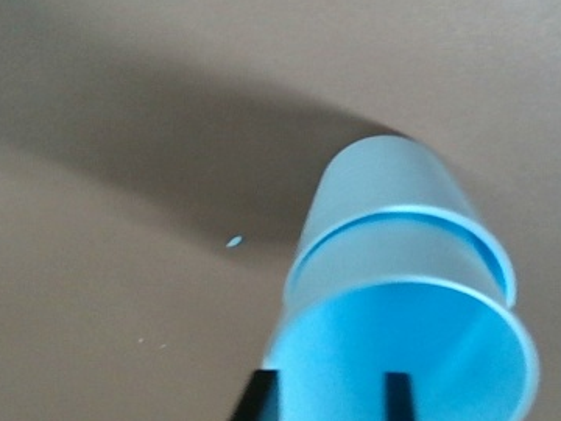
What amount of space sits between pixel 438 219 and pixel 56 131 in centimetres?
16.3

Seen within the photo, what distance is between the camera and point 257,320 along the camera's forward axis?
0.304m

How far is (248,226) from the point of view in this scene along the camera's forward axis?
0.279 metres

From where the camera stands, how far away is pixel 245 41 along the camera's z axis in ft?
0.787

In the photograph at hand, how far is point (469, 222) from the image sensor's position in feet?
0.605

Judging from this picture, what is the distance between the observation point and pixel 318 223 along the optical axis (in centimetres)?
19.5

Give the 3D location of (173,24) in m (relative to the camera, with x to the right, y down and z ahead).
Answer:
(-0.040, -0.072, 0.238)

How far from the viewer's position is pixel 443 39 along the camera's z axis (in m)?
0.235

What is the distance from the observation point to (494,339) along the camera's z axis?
0.170m

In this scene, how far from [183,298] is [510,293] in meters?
0.156

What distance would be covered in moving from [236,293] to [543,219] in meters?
0.151

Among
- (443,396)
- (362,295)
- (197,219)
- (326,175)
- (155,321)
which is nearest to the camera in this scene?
(443,396)

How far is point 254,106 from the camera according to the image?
0.827 ft

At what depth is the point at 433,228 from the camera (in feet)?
0.569

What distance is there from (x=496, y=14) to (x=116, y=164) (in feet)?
0.554

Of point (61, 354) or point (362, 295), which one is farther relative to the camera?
point (61, 354)

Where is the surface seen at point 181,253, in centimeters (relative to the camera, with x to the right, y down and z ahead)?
(-4.4, 2.0, 28.7)

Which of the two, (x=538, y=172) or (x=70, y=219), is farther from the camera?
(x=70, y=219)

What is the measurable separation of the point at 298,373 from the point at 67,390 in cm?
19.6

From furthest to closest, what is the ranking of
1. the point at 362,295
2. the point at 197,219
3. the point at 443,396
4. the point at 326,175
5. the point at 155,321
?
the point at 155,321, the point at 197,219, the point at 326,175, the point at 362,295, the point at 443,396

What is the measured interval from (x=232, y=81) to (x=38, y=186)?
0.317 feet

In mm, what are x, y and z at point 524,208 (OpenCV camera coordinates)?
(113, -1, 269)

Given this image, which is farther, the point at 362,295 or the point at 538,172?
the point at 538,172
